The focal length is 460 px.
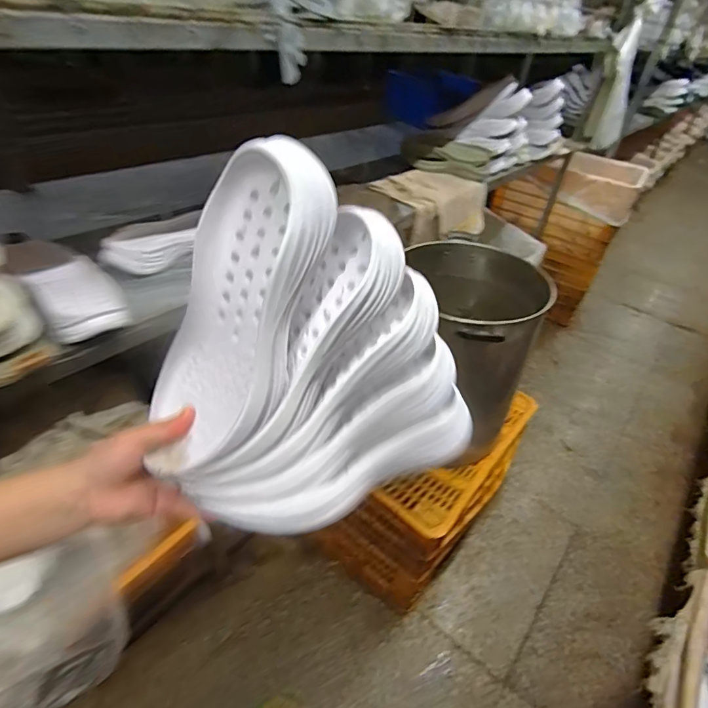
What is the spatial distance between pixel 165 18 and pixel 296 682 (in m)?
1.369

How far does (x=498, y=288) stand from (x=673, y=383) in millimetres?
1714

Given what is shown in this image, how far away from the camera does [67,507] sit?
358mm

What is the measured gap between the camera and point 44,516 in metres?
0.352

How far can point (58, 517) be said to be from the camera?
14.02 inches

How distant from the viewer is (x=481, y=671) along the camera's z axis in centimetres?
121.2

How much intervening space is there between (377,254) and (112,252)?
61.4 centimetres

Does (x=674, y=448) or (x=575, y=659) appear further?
(x=674, y=448)

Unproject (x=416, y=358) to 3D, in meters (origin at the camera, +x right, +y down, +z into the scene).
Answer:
(0.061, 0.004, 0.444)

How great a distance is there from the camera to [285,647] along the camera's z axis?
1.214 metres

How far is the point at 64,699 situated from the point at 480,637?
101.9 centimetres

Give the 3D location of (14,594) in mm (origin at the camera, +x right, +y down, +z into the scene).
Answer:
(-538, 381, 727)

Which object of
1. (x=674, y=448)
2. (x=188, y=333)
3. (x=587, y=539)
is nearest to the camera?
(x=188, y=333)

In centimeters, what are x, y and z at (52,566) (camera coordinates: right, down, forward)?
(-50.0, 35.3, 76.0)

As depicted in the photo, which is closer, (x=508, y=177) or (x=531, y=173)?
(x=508, y=177)

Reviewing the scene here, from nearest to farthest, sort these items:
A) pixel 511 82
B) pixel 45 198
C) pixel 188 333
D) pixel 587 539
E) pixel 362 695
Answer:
pixel 188 333
pixel 45 198
pixel 362 695
pixel 511 82
pixel 587 539

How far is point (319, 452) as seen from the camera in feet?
1.270

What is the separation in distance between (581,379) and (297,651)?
73.12 inches

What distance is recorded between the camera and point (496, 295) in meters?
1.265

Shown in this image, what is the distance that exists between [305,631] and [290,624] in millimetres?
45

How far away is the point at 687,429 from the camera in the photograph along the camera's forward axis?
2.116 meters

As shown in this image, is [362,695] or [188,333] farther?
[362,695]

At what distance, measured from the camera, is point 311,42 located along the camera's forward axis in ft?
2.321
